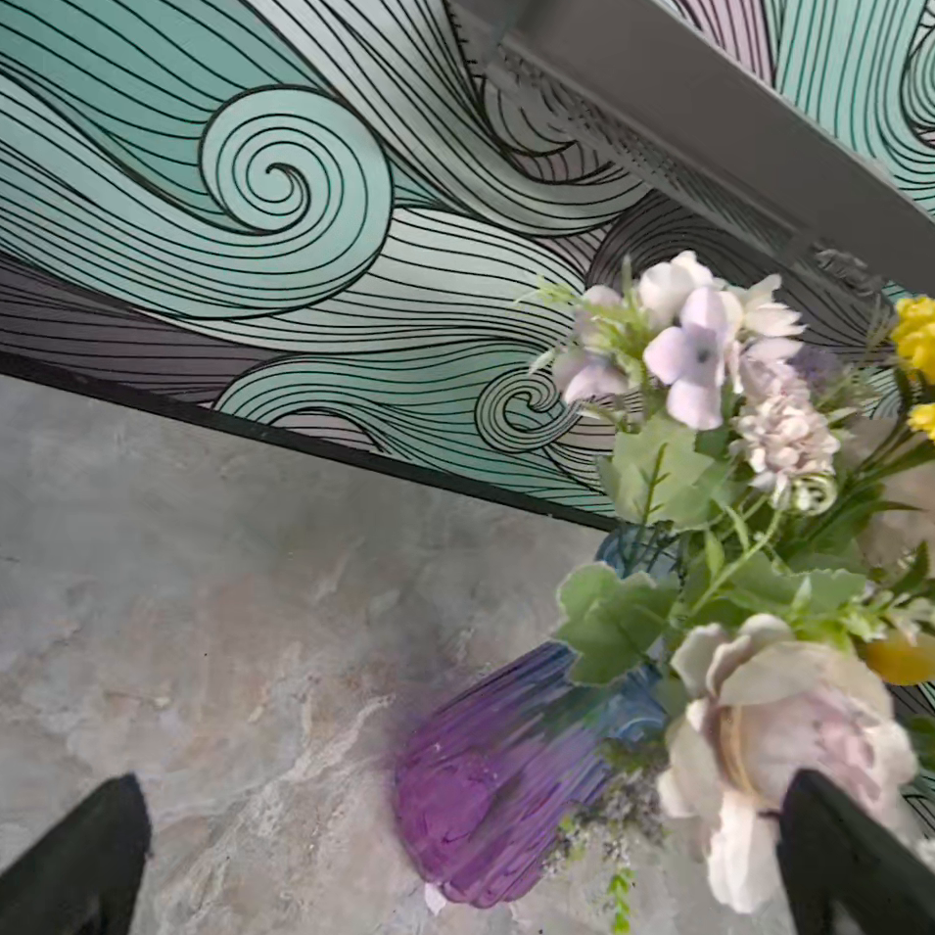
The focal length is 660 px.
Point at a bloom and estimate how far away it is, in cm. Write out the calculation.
Pixel: (790, 708)
Endpoints: (660, 795), (890, 706)
Apparent span = √((890 - 660)² + (795 - 706)²) = 247 px
Real span ≈ 6.3 cm
Distance from the camera = focal length · real span / apparent span = 660 · 6.3 / 247 = 16.8 cm
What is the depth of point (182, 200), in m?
0.462
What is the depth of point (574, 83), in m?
0.297
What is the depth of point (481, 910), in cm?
39.5
